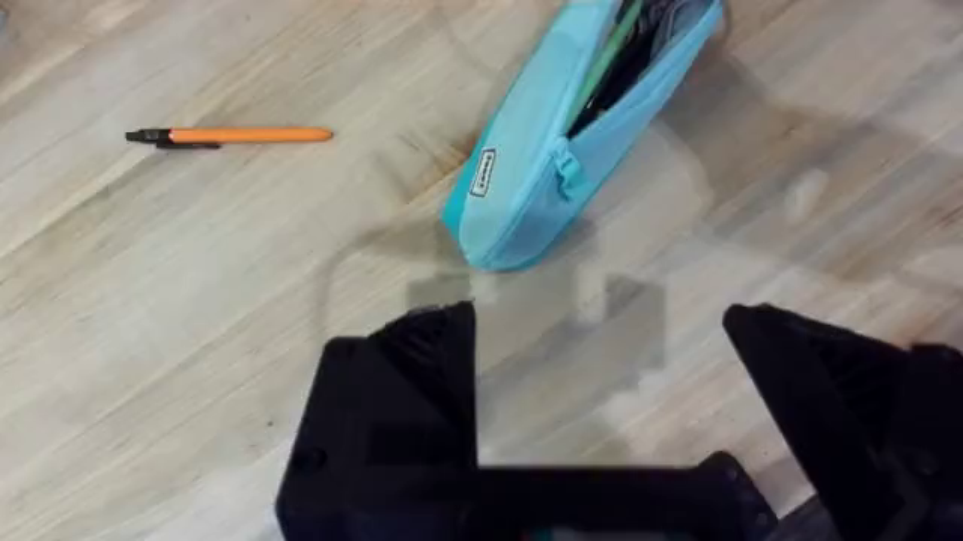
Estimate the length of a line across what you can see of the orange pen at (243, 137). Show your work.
Real span ≈ 14.8 cm
Edge pixels: (127, 139), (331, 137)
Span in the image = √((331 - 127)² + (139 - 137)²) = 204 px
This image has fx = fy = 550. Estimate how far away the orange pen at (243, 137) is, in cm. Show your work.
Depth = focal length × real span / span in the image = 550 × 14.8 / 204 = 39.9 cm
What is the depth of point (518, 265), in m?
0.403
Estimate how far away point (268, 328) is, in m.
0.404
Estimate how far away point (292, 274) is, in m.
0.404
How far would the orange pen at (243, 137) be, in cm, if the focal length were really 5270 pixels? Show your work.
Depth = focal length × real span / span in the image = 5270 × 14.8 / 204 = 382.3 cm
